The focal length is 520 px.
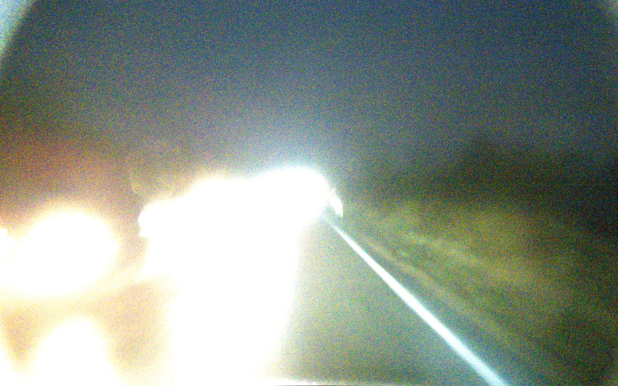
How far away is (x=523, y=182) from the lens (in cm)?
1304

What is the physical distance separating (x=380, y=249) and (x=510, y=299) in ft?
20.5

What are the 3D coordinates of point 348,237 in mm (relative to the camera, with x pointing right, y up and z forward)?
(1169, -1556, 17761)

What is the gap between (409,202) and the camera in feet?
86.9

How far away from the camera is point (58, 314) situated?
747 centimetres

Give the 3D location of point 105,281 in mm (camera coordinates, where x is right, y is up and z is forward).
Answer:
(-3307, -1380, 8241)

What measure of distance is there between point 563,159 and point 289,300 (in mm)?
8529

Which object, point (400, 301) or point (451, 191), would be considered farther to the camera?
point (451, 191)

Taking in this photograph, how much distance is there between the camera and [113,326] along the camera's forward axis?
5.93m

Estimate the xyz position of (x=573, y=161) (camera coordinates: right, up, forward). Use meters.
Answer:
(6.07, 0.64, 12.17)

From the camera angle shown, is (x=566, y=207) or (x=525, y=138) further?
(x=525, y=138)

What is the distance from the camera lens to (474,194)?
16.1 metres

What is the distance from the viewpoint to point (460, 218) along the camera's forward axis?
17.1 meters

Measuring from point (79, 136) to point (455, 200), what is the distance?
1648cm

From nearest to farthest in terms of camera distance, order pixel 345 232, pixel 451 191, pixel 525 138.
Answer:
pixel 525 138, pixel 451 191, pixel 345 232

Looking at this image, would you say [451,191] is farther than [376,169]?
No

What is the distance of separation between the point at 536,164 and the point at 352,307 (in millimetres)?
8138

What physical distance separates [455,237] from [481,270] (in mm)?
4676

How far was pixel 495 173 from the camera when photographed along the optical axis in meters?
14.2

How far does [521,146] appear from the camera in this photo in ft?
44.5

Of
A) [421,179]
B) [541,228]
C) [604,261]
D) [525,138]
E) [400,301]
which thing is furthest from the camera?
[421,179]

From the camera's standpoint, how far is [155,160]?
1296 inches

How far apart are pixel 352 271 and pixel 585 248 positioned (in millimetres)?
5514
